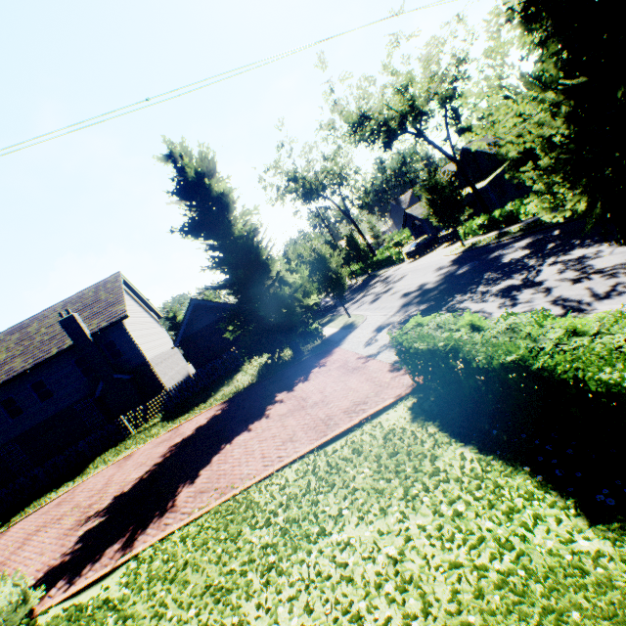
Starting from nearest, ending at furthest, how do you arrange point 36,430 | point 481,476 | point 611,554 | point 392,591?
point 611,554 → point 392,591 → point 481,476 → point 36,430

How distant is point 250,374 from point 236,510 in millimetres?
13270

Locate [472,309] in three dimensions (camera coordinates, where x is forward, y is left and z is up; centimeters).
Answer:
(1195, -611, 13)

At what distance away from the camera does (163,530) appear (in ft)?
24.2

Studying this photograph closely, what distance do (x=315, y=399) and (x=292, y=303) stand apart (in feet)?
27.0

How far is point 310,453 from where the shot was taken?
797 centimetres

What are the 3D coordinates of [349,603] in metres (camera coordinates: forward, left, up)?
(3.84, -0.45, -3.57)

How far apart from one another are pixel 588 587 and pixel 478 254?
19.5 meters

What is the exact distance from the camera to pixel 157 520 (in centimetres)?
793

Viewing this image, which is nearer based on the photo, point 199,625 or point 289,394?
point 199,625

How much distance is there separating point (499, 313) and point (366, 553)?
8746 millimetres

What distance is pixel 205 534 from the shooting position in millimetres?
6535

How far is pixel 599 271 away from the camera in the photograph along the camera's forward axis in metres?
9.35

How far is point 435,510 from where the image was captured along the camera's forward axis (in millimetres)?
4621

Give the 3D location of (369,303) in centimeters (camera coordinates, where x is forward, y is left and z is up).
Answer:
(2477, -445, 74)

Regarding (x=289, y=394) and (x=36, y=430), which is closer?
(x=289, y=394)

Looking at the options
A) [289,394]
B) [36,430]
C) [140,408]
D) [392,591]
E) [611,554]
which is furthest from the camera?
[36,430]

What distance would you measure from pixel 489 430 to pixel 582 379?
7.17 feet

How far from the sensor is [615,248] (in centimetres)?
1012

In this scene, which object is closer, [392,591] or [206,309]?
[392,591]

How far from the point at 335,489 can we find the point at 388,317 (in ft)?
41.0

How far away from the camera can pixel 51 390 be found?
21312mm

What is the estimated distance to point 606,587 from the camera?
2.97 m
